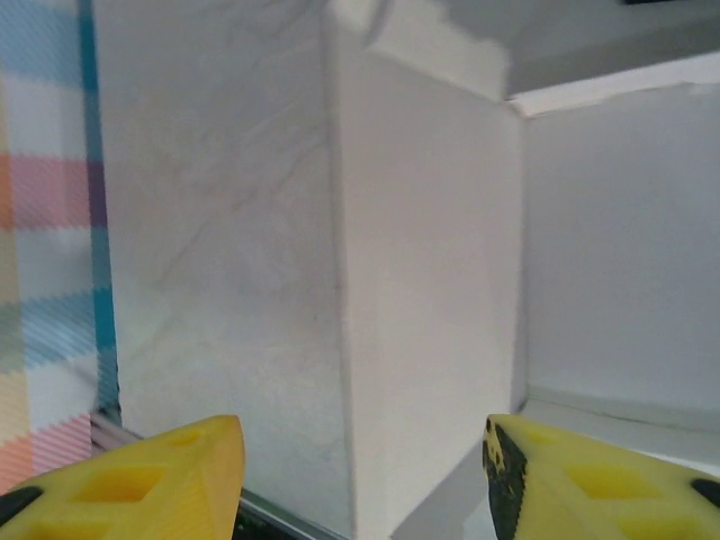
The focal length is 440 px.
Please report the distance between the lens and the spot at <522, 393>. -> Depth: 297 millimetres.
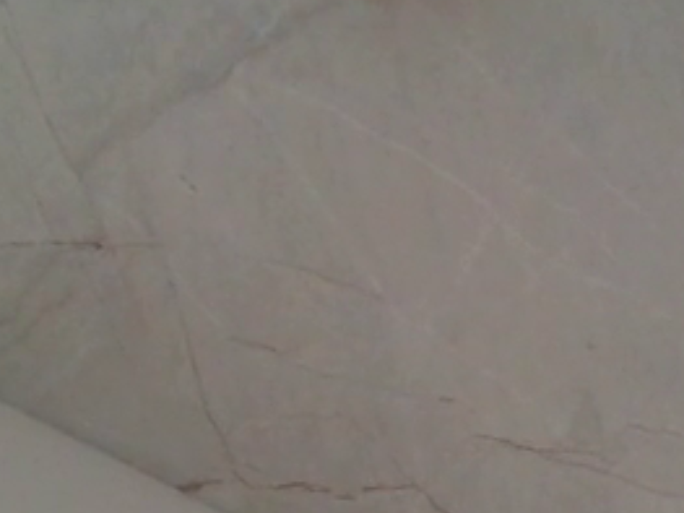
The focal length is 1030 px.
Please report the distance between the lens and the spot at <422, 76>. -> Depth: 201 millimetres.
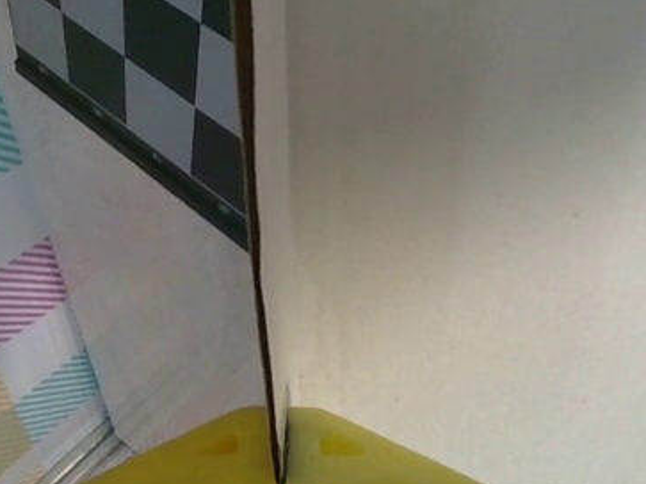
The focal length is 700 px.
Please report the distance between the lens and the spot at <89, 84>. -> Depth: 305 millimetres.
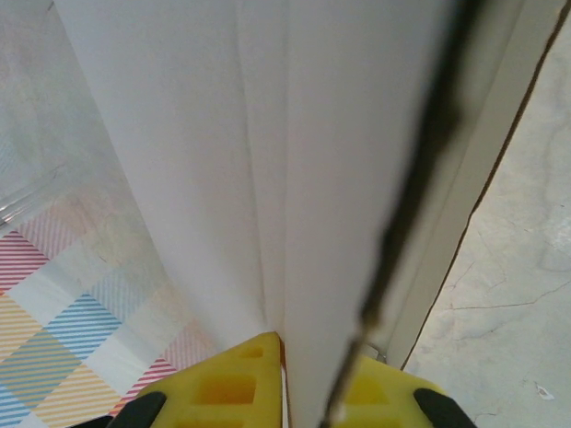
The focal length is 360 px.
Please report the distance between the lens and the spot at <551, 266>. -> Depth: 114 millimetres.
